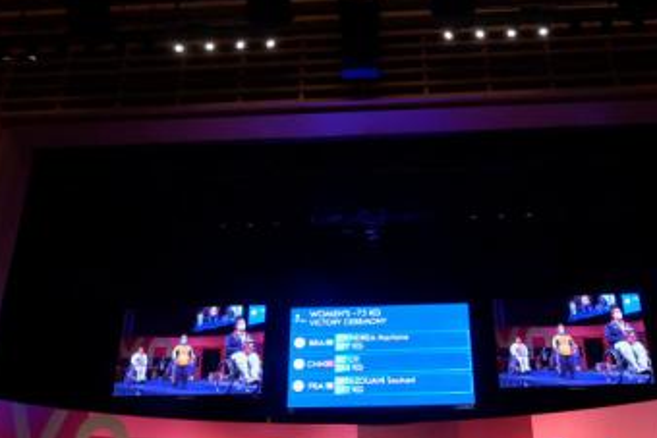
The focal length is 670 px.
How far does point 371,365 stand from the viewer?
1227cm

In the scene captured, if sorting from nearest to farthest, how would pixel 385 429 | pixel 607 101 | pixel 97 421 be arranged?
pixel 607 101 → pixel 97 421 → pixel 385 429

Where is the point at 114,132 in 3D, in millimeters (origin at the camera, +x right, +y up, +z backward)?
(-3189, 1309, -10380)

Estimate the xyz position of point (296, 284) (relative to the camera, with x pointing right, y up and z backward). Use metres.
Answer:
(-0.65, -1.40, -14.35)

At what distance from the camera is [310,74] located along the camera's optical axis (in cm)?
993

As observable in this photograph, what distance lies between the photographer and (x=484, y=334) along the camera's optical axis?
1393cm

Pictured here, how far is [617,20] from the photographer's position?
28.9 ft

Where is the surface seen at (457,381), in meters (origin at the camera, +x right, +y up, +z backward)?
(2.36, -2.96, -12.04)

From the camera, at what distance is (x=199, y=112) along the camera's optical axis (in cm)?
992

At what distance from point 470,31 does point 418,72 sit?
0.94 meters

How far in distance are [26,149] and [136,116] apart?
2018 millimetres

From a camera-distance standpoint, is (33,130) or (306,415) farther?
(306,415)

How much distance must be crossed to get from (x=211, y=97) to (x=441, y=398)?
656cm

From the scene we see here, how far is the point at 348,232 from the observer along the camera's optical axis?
1342cm

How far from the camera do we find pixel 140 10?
975 cm

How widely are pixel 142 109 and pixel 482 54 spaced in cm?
503

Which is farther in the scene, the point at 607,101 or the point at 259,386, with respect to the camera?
the point at 259,386

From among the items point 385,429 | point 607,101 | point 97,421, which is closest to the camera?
point 607,101

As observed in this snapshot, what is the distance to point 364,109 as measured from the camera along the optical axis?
9.71 metres

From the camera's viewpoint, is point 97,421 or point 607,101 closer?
point 607,101

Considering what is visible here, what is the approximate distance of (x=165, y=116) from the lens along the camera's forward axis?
32.8 ft

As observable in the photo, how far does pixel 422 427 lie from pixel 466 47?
855 centimetres

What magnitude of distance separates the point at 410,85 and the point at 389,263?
539 cm
